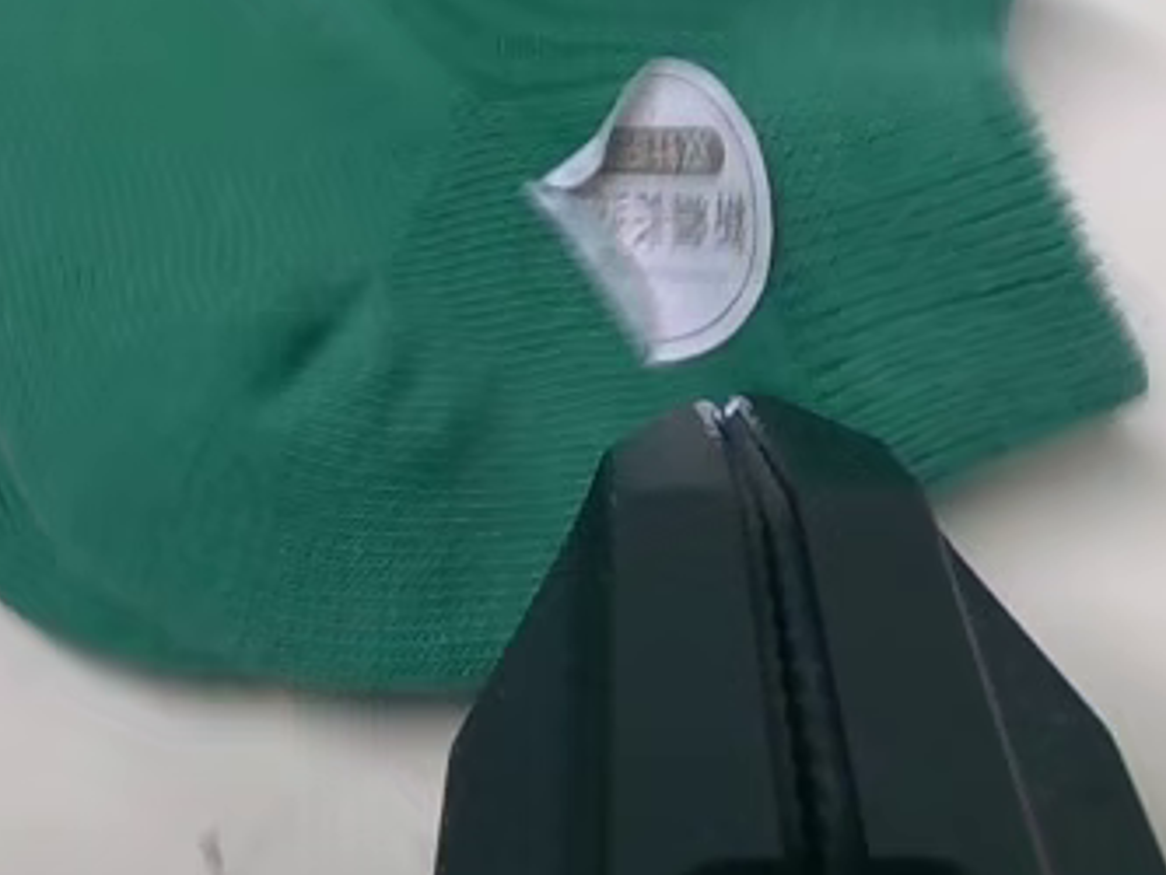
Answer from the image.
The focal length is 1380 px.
How far from the camera would you say the round label at x=670, y=208 is?
~115mm
Width of the round label at x=670, y=208 please.
~17mm
